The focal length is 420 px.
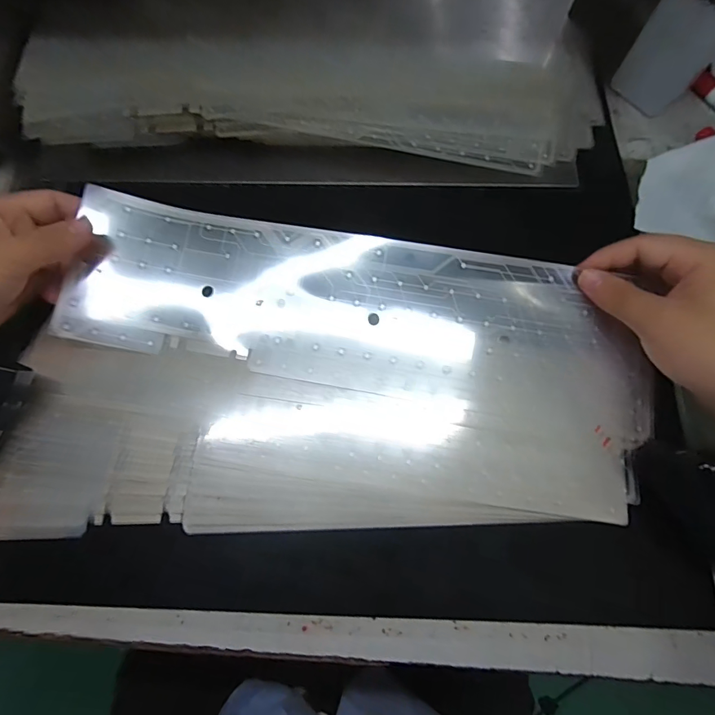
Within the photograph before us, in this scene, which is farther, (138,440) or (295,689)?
(295,689)

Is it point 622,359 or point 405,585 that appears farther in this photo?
point 622,359

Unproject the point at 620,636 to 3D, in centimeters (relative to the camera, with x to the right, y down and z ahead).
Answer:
(16.0, 16.9, 25.3)

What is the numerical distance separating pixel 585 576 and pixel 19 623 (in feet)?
1.152

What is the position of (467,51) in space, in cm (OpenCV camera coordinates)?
(10.8, -29.9, 40.8)

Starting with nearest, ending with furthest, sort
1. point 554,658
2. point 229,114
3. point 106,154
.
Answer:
point 554,658 < point 229,114 < point 106,154

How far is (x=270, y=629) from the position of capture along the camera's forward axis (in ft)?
0.835

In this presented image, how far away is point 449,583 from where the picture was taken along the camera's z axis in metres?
0.259

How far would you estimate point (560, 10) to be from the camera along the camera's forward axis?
0.367m

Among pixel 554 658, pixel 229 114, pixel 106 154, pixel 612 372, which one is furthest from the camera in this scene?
pixel 106 154

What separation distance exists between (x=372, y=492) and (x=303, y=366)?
0.097 metres

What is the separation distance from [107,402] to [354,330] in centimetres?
17.8

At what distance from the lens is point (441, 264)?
11.77 inches

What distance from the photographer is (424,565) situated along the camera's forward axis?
0.262 meters

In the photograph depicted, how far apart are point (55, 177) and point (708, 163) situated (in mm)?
561

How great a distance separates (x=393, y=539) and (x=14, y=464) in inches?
10.28

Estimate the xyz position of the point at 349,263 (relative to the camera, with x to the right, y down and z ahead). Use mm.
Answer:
(-6, -68, 305)

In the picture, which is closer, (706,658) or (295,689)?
(706,658)

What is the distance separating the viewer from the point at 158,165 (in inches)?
16.30

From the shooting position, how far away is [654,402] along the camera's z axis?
0.283 m

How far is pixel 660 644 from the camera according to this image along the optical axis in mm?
251

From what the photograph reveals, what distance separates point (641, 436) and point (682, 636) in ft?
0.390

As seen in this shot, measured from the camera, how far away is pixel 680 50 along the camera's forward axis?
1.113ft
